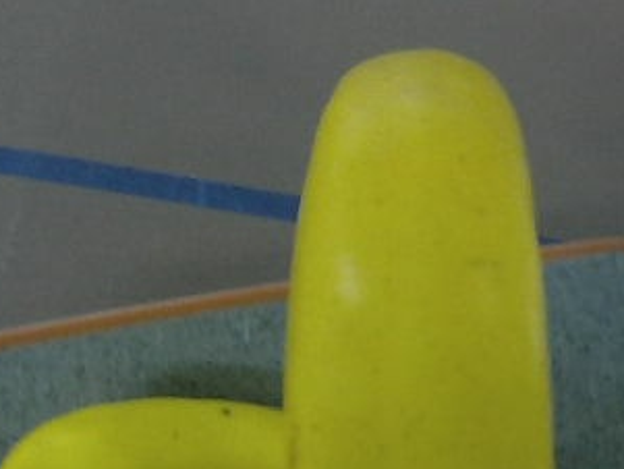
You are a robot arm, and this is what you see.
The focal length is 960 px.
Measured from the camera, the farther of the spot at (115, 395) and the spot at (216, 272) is the spot at (216, 272).
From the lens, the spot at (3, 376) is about 9 inches away.
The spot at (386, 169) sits 6 inches from the camera.
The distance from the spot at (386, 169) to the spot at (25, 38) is 9 inches.
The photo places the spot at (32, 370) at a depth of 9 inches.
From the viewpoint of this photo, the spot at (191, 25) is 14 inches away.
